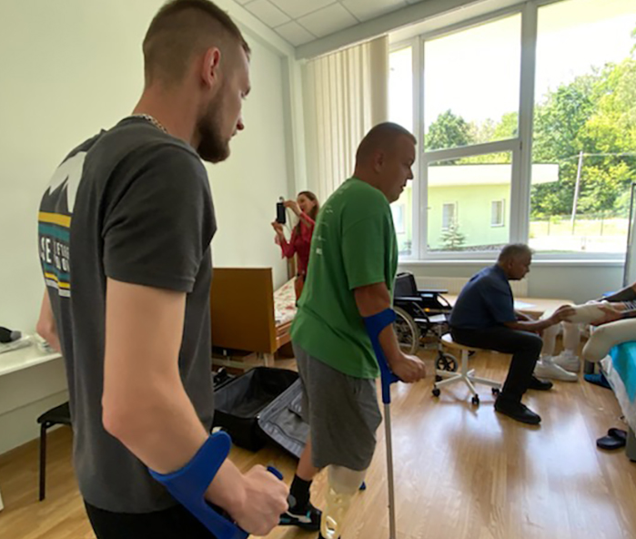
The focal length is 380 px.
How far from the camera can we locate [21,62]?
2457 mm

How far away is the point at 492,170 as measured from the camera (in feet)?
13.3

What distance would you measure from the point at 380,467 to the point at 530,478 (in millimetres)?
740

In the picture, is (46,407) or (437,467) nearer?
(437,467)

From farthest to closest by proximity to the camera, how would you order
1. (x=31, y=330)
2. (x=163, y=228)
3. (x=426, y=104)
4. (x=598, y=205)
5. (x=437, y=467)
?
(x=426, y=104), (x=598, y=205), (x=31, y=330), (x=437, y=467), (x=163, y=228)

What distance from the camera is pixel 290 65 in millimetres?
4705

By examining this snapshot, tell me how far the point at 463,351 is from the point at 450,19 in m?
3.60

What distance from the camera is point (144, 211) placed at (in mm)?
448

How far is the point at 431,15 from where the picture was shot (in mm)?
3825

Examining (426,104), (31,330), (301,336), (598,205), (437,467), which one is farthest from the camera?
(426,104)

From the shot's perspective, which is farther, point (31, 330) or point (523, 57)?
point (523, 57)

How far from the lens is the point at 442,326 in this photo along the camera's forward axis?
10.6 feet

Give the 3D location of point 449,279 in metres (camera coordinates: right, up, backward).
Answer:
(1.52, -0.13, -4.21)

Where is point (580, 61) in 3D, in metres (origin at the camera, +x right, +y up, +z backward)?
(2.56, 2.01, -3.58)

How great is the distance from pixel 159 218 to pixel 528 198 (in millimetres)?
4232

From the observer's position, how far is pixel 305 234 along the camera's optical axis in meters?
3.44

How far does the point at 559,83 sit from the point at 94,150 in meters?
4.47

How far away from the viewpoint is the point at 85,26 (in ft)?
9.15

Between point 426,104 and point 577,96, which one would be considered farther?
point 426,104

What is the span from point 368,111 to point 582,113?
7.18ft

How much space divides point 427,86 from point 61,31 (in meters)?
3.44

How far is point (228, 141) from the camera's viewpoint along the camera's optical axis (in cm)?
69

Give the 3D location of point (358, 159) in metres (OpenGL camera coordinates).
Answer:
(0.14, 0.36, -1.27)
